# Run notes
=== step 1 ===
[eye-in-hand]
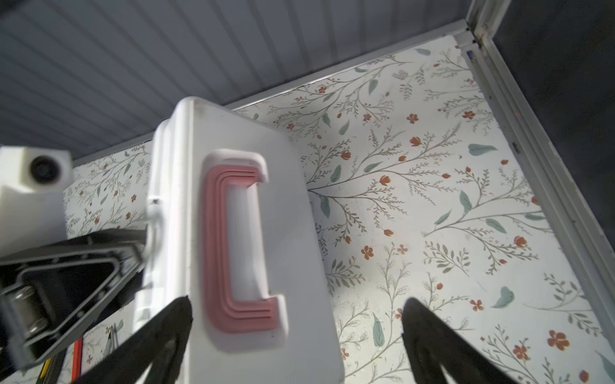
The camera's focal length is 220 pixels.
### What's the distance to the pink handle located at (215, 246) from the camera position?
153 millimetres.

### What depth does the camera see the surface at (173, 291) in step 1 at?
131 millimetres.

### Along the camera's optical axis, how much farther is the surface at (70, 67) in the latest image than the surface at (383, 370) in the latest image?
160 millimetres.

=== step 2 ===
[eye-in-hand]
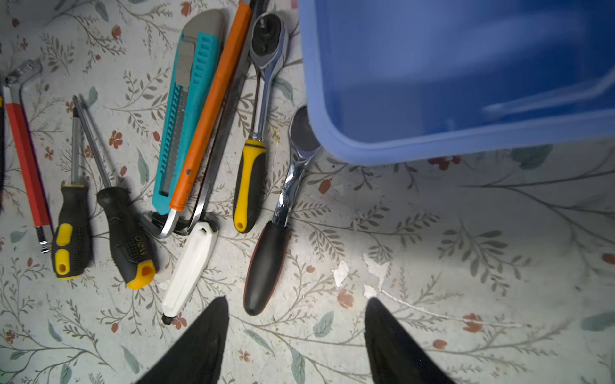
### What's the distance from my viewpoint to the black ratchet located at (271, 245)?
157 millimetres.

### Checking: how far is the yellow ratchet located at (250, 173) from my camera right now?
159 millimetres.

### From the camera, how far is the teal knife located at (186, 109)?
173 millimetres.

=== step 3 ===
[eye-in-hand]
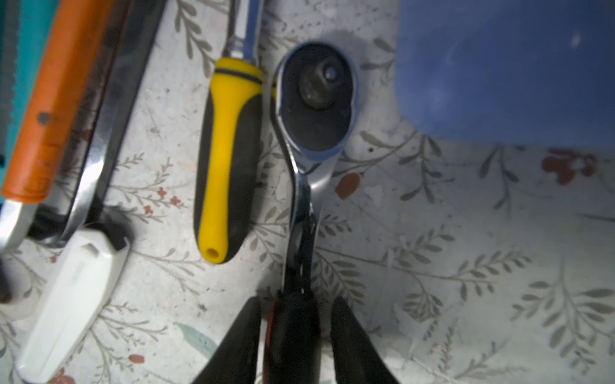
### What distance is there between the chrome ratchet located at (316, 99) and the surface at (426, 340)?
107 millimetres.

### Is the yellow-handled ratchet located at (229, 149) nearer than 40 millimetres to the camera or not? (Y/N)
N.

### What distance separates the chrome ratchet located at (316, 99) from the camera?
65 millimetres.

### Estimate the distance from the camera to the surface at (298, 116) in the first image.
422 millimetres.

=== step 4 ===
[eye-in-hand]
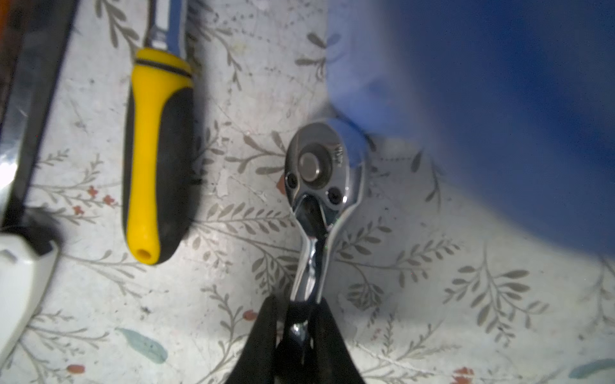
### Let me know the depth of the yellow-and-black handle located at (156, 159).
68 millimetres.

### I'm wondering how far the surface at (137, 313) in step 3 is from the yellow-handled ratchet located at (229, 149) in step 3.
93 millimetres.

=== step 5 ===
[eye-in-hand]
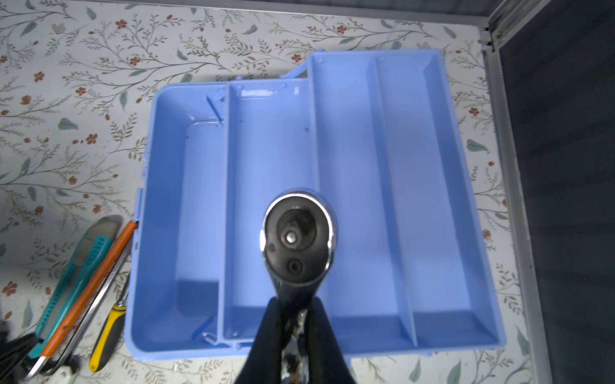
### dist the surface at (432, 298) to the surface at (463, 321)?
24 millimetres.

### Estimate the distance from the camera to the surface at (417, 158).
195 millimetres.

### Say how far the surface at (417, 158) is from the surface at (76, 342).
426 millimetres.

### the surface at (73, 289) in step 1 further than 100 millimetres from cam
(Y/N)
Y.

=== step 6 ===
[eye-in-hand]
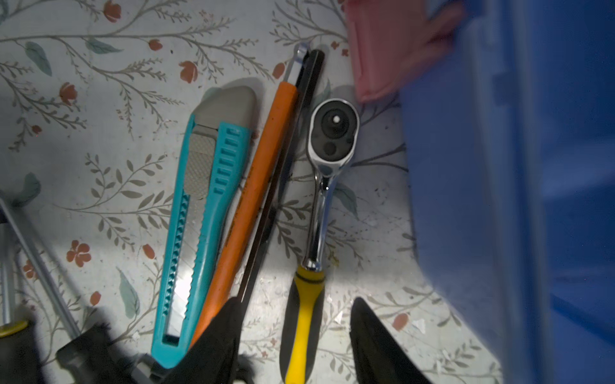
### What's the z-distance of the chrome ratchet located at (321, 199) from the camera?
114 millimetres.

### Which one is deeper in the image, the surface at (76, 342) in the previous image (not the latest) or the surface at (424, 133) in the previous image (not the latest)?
The surface at (76, 342) in the previous image (not the latest).

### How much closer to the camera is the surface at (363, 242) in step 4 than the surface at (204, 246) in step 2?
83 millimetres.

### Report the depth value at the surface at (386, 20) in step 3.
73 millimetres.

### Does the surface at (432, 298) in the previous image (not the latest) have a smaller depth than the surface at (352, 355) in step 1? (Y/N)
Y.

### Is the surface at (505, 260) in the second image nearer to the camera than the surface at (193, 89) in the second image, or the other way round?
The surface at (505, 260) in the second image.

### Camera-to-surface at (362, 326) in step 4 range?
100 millimetres.

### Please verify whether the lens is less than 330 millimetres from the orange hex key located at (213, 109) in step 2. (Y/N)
Y.

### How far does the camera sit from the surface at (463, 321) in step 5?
162 millimetres.

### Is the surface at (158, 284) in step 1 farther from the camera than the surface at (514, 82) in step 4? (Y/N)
Y.

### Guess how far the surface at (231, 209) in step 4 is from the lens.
87 millimetres.

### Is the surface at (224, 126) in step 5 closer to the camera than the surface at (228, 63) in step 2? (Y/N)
N.

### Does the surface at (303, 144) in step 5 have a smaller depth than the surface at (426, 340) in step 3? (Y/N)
N.

